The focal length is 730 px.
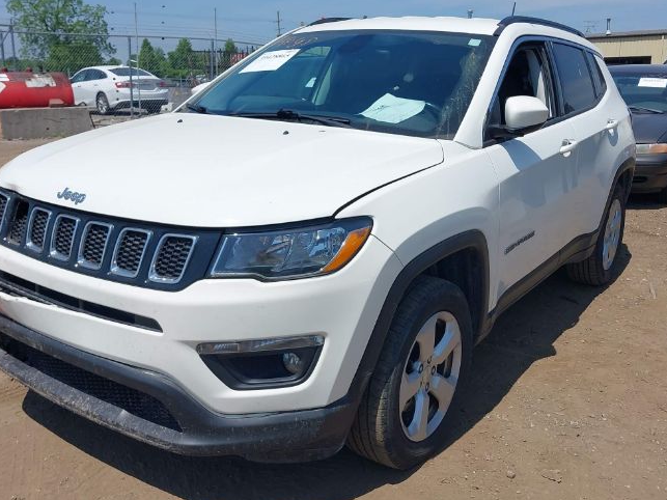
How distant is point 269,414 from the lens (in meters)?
2.56

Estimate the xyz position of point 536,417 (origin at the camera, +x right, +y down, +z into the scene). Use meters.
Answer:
(1.02, 0.84, 3.66)

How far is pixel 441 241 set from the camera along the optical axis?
117 inches

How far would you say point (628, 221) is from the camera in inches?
309

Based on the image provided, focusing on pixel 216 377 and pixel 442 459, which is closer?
pixel 216 377

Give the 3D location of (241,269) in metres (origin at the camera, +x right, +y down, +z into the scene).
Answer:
(-0.31, 0.06, 2.47)

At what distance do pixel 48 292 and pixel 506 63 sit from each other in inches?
97.2

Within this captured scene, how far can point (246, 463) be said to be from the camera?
3.21 meters

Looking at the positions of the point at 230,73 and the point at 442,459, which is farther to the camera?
the point at 230,73

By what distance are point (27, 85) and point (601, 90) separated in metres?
12.2

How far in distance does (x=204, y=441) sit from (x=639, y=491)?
185 centimetres

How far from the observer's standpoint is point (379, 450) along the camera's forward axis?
294cm

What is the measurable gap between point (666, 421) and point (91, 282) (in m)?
2.84

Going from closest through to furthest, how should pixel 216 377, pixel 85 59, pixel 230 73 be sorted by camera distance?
1. pixel 216 377
2. pixel 230 73
3. pixel 85 59

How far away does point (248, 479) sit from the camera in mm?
3090

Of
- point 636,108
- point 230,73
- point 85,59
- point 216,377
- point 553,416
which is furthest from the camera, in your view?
point 85,59

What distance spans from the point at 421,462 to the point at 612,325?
7.55 feet

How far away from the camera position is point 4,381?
3.83 m

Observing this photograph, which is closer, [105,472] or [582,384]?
[105,472]

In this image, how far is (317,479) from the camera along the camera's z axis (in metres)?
3.11

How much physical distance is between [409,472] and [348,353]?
0.86 m

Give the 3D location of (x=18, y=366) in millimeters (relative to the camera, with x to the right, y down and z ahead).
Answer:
(-1326, 491, 3073)

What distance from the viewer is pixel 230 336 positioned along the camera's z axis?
2.45m
